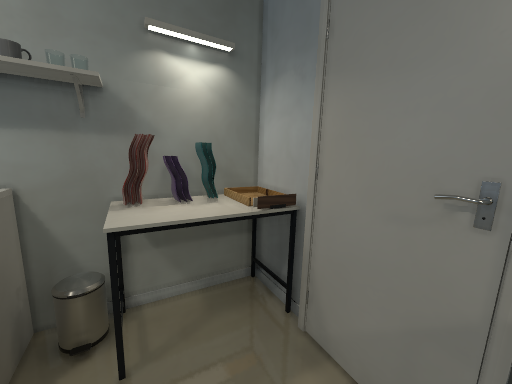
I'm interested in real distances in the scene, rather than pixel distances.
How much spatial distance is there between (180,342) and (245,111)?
168.9 centimetres

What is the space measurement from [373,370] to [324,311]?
1.082ft

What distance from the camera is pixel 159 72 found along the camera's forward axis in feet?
4.933

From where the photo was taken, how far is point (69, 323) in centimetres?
123.4

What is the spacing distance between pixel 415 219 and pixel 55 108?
189.3cm

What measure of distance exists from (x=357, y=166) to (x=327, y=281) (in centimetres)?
66.9

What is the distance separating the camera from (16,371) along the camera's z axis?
1.156 m

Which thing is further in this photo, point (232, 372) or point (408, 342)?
point (232, 372)

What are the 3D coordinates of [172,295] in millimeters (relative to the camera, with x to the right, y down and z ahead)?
(-662, 821, 1785)

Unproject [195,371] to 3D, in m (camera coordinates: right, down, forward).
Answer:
(-0.319, 0.946, 1.186)

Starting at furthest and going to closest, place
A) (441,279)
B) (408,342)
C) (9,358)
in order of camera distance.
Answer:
1. (9,358)
2. (408,342)
3. (441,279)

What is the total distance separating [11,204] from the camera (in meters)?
1.230

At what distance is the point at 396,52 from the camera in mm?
894

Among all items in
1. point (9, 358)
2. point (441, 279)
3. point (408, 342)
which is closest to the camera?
point (441, 279)

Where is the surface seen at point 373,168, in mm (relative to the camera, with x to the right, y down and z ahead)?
(524, -105, 1004)

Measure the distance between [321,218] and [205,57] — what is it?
1391mm

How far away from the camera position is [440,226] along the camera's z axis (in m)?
0.799

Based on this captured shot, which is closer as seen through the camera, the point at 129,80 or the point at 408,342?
the point at 408,342

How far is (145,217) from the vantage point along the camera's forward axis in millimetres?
1155

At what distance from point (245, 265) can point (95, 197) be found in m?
1.312

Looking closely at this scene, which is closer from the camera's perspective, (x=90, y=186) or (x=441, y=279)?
(x=441, y=279)

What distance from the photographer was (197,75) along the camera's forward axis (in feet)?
5.328

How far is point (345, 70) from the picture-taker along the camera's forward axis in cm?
110.1
